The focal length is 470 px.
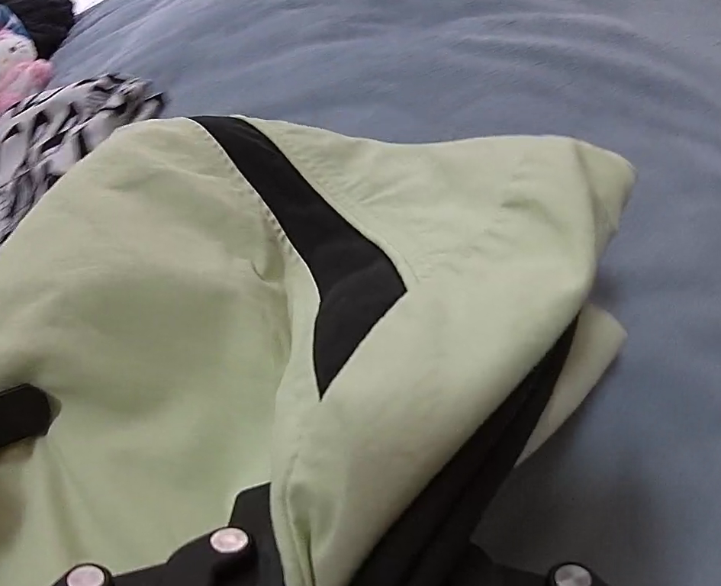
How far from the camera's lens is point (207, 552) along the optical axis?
0.07 m

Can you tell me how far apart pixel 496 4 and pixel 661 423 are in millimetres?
349

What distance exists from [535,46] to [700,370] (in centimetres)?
25.1

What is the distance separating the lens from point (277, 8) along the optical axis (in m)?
0.46

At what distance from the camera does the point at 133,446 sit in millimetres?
144

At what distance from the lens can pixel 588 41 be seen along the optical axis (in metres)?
0.28

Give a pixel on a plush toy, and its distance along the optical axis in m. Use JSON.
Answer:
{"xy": [0, 72], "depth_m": 0.631}

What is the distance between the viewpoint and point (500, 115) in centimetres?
26.9

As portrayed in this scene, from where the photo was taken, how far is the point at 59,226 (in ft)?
0.63

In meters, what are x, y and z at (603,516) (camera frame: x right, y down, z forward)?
(0.094, 0.082, 0.146)

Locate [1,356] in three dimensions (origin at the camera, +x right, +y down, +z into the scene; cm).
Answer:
(-14.7, 2.4, 15.0)

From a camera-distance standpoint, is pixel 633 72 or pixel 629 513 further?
pixel 633 72

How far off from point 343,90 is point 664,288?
0.26 m

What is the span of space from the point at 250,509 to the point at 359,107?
28.8 cm

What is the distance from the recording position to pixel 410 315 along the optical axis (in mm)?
107

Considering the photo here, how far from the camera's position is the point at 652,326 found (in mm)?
179

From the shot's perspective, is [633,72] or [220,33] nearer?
[633,72]

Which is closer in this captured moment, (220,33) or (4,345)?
(4,345)

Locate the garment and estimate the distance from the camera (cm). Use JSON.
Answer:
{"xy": [141, 297], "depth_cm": 16.3}
